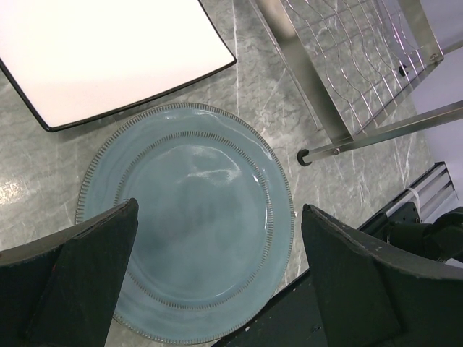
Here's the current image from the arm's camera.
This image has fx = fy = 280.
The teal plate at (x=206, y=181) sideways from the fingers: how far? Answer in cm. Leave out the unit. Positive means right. -2.0
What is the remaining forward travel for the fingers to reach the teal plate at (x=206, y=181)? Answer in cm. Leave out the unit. 9.8
